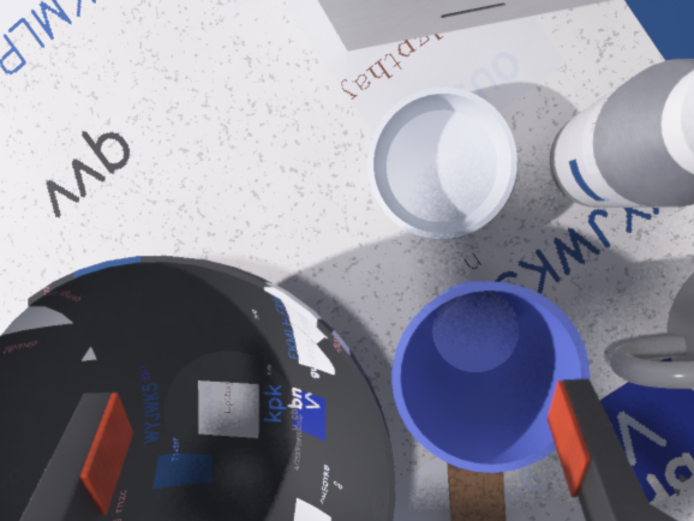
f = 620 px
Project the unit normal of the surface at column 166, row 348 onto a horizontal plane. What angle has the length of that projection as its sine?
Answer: about 40°
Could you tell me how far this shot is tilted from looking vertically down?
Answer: about 10°
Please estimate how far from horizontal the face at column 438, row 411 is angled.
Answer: about 83°
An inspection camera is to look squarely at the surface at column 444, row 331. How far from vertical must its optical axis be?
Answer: about 0°
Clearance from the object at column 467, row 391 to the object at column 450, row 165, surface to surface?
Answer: about 21 mm
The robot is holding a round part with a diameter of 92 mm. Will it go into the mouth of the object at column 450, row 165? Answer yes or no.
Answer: no
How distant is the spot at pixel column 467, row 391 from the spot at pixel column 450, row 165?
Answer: about 105 mm
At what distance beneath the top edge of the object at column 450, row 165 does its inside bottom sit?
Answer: about 17 mm
